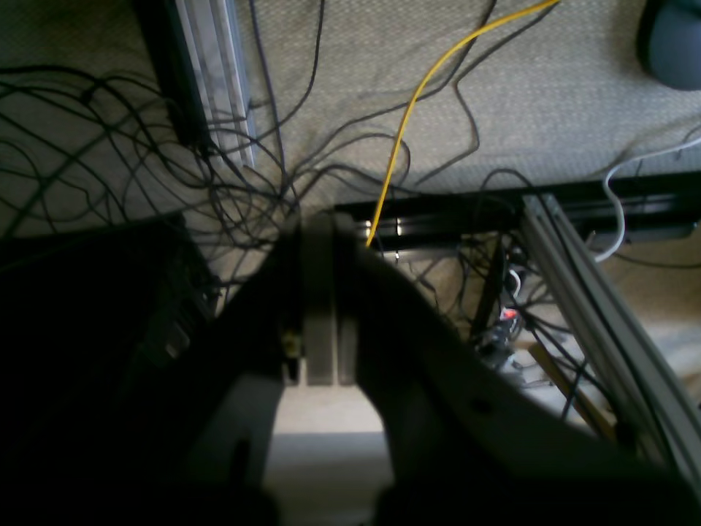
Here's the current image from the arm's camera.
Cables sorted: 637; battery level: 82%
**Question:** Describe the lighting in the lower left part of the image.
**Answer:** Very dark and shadowy

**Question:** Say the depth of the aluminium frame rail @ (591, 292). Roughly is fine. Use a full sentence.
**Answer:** The distance between the lens and the aluminium frame rail @ (591, 292) is 60 cm.

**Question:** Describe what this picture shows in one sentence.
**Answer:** A dark gripper reaches over a grey woven surface cluttered with tangled thin black wires, a yellow cable, and black and silver metal bars.

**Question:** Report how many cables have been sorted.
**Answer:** 637 cables

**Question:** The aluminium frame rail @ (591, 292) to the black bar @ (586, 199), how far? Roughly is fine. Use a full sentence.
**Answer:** The vector from the aluminium frame rail @ (591, 292) to the black bar @ (586, 199) has a length of 25 cm.

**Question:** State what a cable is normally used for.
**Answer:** It carries electrical power or signals between devices.

